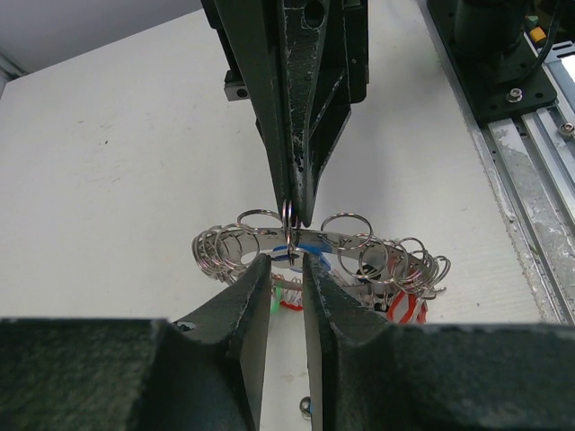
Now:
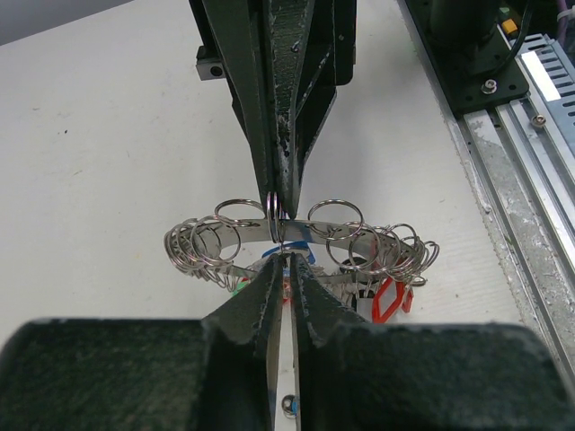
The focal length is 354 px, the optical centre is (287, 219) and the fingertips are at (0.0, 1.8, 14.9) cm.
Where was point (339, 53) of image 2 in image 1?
[352, 75]
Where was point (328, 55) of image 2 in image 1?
[341, 77]
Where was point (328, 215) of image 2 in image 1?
[339, 227]
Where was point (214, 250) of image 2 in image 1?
[235, 255]
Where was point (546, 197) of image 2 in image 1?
[573, 206]
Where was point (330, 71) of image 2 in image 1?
[344, 91]
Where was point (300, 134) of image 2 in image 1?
[316, 149]
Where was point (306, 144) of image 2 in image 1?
[321, 158]
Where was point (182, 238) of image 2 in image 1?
[208, 243]
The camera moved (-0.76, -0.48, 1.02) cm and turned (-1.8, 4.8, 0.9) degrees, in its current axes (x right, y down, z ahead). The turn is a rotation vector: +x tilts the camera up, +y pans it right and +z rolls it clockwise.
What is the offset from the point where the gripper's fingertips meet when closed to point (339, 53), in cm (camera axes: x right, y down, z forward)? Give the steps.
Match in image 1: (352, 75)
Lens distortion: small
Corrected for the turn = (352, 75) rotated by (1.8, -4.8, -0.9) degrees = (320, 63)
Shift in x = 320 - 339 = -19 px
Pixels from centre = 320 - 287 = 33 px
Depth = (focal length × move right - pixels from centre × move ahead) / shift = (354 × (-0.76) - 33 × 1.02) / (-19) = (-269.04 - 33.66) / (-19) = -302.7 / (-19) = 15.9 cm
Right of the camera = (x - centre x) × depth / focal length = (339 - 287) × 15.9 / 354 = 2.3 cm
Down from the camera = (y - centre y) × depth / focal length = (53 - 219) × 15.9 / 354 = -7.5 cm
Offset = (right, down, depth) - fingertips = (2.3, -7.5, 15.9) - (0.0, 1.8, 14.9) = (2.3, -9.3, 1.0) cm
Between the fingers? no
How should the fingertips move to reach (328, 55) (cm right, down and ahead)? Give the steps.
Match in image 1: (341, 77)
Lens distortion: small
Corrected for the turn = (341, 77) rotated by (1.8, -4.8, -0.9) degrees = (309, 65)
Shift in x = 309 - 328 = -19 px
Pixels from centre = 309 - 287 = 22 px
Depth = (focal length × move right - pixels from centre × move ahead) / shift = (354 × (-0.76) - 22 × 1.02) / (-19) = (-269.04 - 22.44) / (-19) = -291.48 / (-19) = 15.3 cm
Right of the camera = (x - centre x) × depth / focal length = (328 - 287) × 15.3 / 354 = 1.8 cm
Down from the camera = (y - centre y) × depth / focal length = (55 - 219) × 15.3 / 354 = -7.1 cm
Offset = (right, down, depth) - fingertips = (1.8, -7.1, 15.3) - (0.0, 1.8, 14.9) = (1.8, -8.9, 0.4) cm
Between the fingers? no
